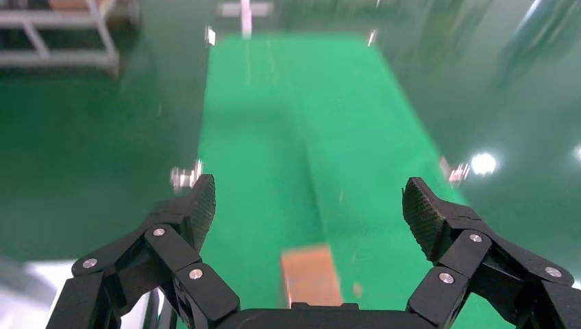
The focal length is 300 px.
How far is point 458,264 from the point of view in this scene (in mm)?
91
